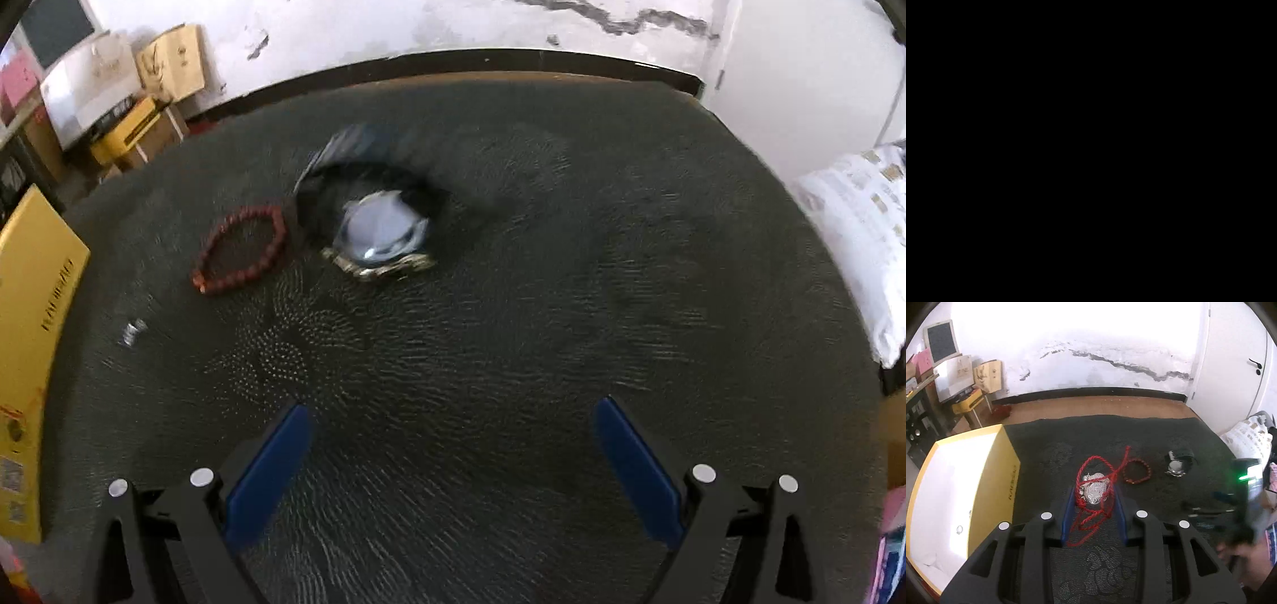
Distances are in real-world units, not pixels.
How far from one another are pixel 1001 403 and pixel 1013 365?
485mm

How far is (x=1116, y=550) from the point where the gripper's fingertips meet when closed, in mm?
130

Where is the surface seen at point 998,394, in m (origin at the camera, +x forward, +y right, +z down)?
(1.291, -1.094, -0.684)

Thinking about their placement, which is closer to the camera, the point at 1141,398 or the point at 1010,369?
the point at 1010,369

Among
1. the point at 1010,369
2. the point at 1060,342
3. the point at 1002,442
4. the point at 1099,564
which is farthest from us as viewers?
the point at 1010,369

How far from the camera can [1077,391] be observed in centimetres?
143.1

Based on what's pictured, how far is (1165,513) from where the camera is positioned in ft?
0.713

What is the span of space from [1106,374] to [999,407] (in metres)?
1.175

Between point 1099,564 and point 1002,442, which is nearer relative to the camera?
point 1099,564

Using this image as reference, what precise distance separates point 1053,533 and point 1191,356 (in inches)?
79.18

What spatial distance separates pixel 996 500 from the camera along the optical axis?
16.3 cm

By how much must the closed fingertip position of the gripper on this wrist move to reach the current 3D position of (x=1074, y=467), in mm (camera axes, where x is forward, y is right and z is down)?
(158, -35, -6)

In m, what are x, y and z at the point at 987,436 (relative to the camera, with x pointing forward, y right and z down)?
(0.216, -0.199, -0.032)

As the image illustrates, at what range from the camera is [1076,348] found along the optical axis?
3.592 ft

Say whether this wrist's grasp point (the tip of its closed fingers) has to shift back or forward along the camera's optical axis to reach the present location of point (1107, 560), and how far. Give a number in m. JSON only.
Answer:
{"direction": "forward", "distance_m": 0.037}

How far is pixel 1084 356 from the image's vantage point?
1172mm

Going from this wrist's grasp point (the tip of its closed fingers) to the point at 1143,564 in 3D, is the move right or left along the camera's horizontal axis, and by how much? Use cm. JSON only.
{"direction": "right", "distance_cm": 2.3}

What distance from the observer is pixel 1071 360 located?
3.904ft

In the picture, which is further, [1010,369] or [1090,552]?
[1010,369]

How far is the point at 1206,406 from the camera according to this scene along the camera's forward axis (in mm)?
1169

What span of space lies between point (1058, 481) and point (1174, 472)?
240 millimetres

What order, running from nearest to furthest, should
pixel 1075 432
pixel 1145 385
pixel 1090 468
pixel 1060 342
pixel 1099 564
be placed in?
1. pixel 1099 564
2. pixel 1090 468
3. pixel 1075 432
4. pixel 1060 342
5. pixel 1145 385

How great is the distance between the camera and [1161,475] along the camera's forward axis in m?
0.274

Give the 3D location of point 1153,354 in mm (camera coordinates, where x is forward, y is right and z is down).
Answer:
(1155, 654, -1060)

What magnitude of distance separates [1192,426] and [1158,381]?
130.8 centimetres

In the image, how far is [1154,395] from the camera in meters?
1.518

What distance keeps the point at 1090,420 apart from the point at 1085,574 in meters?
0.367
